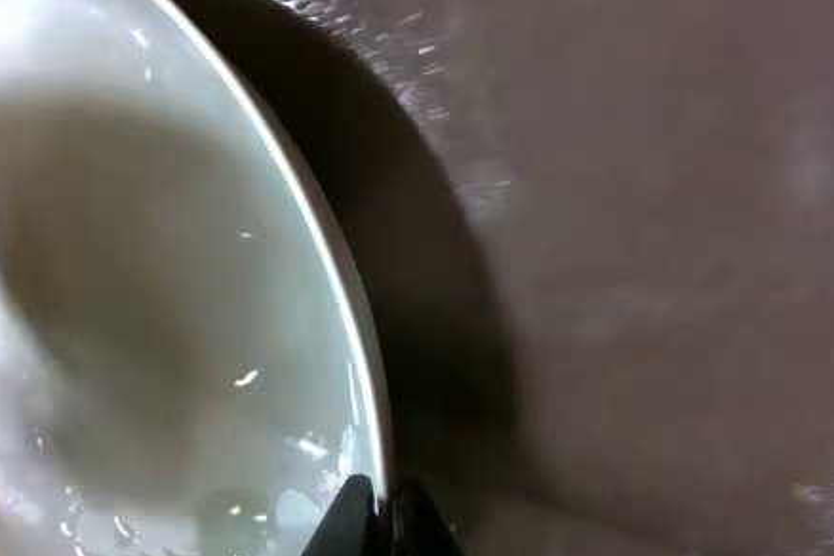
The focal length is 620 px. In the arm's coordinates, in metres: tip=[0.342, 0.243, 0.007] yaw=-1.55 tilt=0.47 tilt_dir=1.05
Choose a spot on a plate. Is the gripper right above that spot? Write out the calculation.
Plate: pixel (122, 301)
Going straight down, the gripper lands at: (413, 464)
Offset right in the picture ≈ -0.066 m
Offset up in the picture ≈ 0.022 m
Picture right, in the arm's axes = (cos(yaw), sin(yaw)) = (cos(-1.55), sin(-1.55)) = (0.021, -1.000)
Picture up, in the arm's axes = (-sin(yaw), cos(yaw)) = (1.000, 0.021)
Move = offset right · picture right + offset up · picture up = -0.066 · (0.021, -1.000) + 0.022 · (1.000, 0.021) = (0.021, 0.066) m
Goal = tip + move = (0.342, 0.243) + (0.021, 0.066) = (0.363, 0.309) m
Distance to move = √(0.021² + 0.066²) = 0.069 m
Lined up (within 0.02 m)? 0.069 ≥ 0.02, so no
